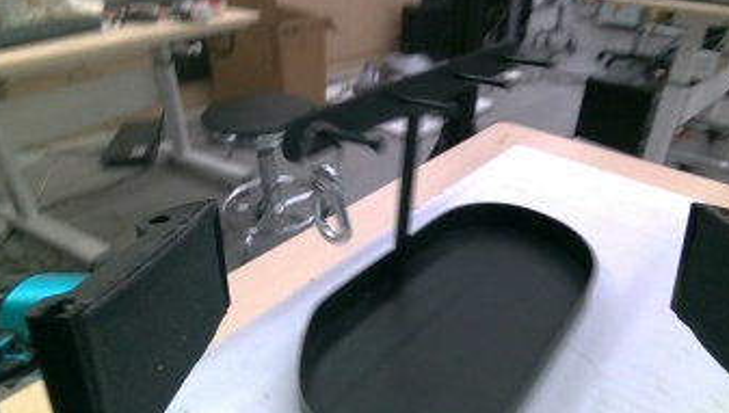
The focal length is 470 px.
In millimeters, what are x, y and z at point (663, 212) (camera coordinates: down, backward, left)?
(8, -505, -339)

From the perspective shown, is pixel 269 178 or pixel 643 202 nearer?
pixel 643 202

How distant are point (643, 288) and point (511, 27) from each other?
349.0 centimetres

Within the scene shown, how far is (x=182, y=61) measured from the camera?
2.261 metres

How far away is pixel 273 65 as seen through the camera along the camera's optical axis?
6.654 feet

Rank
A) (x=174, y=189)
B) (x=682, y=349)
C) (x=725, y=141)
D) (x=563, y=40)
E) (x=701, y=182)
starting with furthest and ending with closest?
(x=563, y=40) > (x=725, y=141) > (x=174, y=189) > (x=701, y=182) > (x=682, y=349)

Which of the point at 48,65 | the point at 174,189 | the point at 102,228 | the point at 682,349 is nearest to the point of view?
the point at 682,349

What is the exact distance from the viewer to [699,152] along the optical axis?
2.072 m

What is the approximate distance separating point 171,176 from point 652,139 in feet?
6.465

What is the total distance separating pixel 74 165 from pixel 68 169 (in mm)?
33

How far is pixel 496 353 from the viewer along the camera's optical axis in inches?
13.59

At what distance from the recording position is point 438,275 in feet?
1.376

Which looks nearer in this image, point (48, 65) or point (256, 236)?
point (48, 65)

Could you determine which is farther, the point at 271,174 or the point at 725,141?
the point at 725,141

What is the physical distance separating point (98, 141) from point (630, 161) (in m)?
2.211

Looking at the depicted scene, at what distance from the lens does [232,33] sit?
6.910ft

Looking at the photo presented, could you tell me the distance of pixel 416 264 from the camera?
0.432m

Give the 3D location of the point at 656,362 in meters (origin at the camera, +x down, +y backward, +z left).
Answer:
(0.116, -0.334, -0.218)

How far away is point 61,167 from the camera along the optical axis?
1.975 metres

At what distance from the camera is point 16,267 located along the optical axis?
1.452 meters

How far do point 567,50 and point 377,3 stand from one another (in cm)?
178.3

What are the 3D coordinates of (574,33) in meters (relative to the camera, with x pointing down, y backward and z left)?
(-1.569, -4.059, -1.903)

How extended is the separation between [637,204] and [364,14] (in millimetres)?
2674
